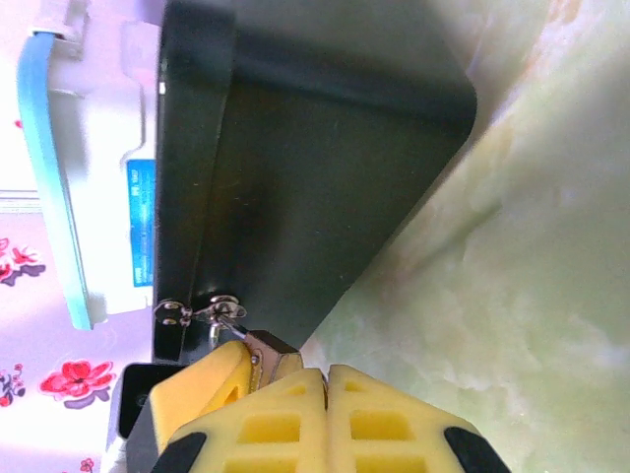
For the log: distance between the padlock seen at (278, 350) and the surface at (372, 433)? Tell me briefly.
~52 millimeters

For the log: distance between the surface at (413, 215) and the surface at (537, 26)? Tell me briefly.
~81 millimeters

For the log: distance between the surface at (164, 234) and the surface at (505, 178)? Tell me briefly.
~115 millimeters

